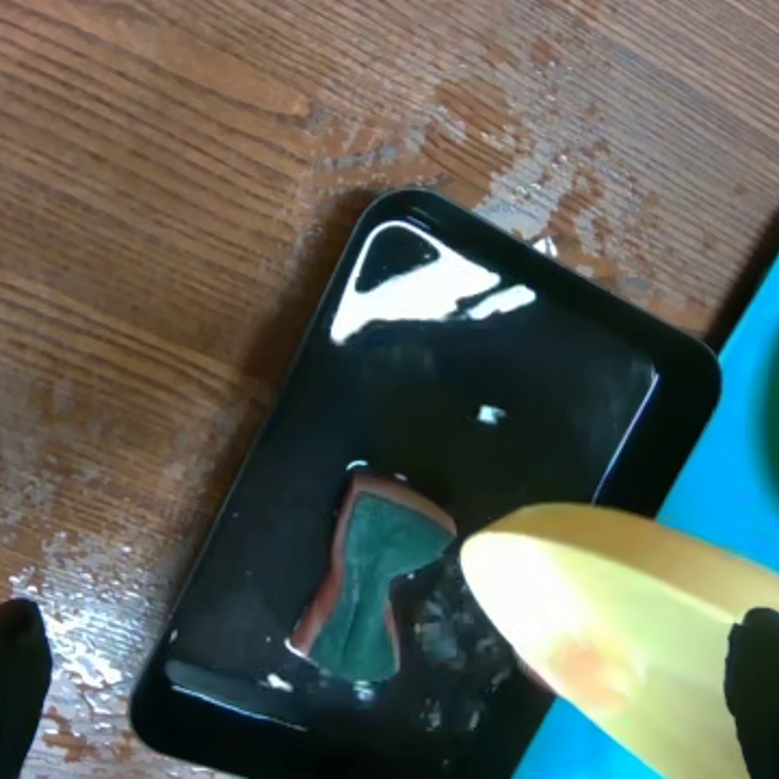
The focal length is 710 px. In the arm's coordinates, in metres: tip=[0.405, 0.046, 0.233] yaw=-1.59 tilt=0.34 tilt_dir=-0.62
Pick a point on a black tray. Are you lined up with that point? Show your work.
Black tray: at (490, 386)
Spot straight below the gripper: (286, 375)
Gap right in the picture ≈ 0.098 m
Gap up in the picture ≈ -0.007 m
Picture right, in the arm's axes = (cos(yaw), sin(yaw)) = (cos(-1.59), sin(-1.59)) = (-0.019, -1.000)
Picture up, in the arm's axes = (-sin(yaw), cos(yaw)) = (1.000, -0.019)
Move = gap right · picture right + gap up · picture up = 0.098 · (-0.019, -1.000) + (-0.007) · (1.000, -0.019) = (-0.009, -0.098) m
Target = tip + move = (0.405, 0.046) + (-0.009, -0.098) = (0.396, -0.052) m
Length of the move = √((-0.009)² + (-0.098)²) = 0.098 m
Lined up (within 0.02 m)? 0.098 ≥ 0.02, so no
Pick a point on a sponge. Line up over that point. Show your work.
Sponge: at (394, 531)
Spot straight below the gripper: (286, 375)
Gap right in the picture ≈ 0.046 m
Gap up in the picture ≈ -0.068 m
Picture right, in the arm's axes = (cos(yaw), sin(yaw)) = (cos(-1.59), sin(-1.59)) = (-0.019, -1.000)
Picture up, in the arm's axes = (-sin(yaw), cos(yaw)) = (1.000, -0.019)
Move = gap right · picture right + gap up · picture up = 0.046 · (-0.019, -1.000) + (-0.068) · (1.000, -0.019) = (-0.069, -0.045) m
Target = tip + move = (0.405, 0.046) + (-0.069, -0.045) = (0.336, 0.001) m
Length of the move = √((-0.069)² + (-0.045)²) = 0.082 m
Lined up before the move (within 0.02 m)? 0.082 ≥ 0.02, so no
